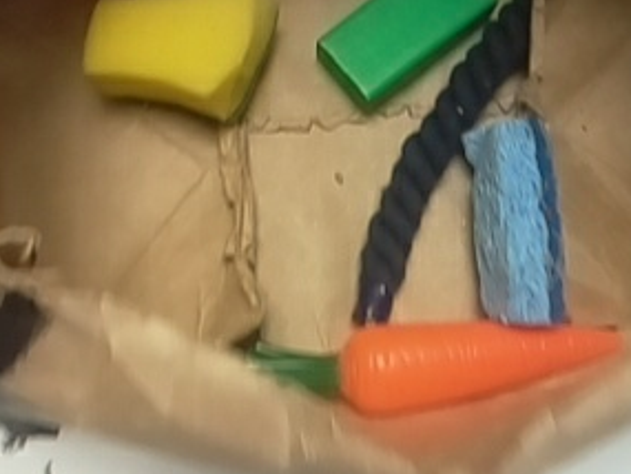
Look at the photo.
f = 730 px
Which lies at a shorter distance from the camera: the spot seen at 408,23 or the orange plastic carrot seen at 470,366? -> the orange plastic carrot
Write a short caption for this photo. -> Colourful assorted objects on creased brown paper
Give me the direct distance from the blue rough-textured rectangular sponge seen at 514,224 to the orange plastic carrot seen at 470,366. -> roughly 4.8 cm
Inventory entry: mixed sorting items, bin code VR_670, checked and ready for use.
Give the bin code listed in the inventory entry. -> VR_670
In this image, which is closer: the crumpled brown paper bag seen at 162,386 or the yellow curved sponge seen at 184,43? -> the crumpled brown paper bag
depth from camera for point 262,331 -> roughly 25.7 cm
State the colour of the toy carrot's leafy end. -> The carrot's leafy end is dark green.
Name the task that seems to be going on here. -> Picking items from a paper bag or box
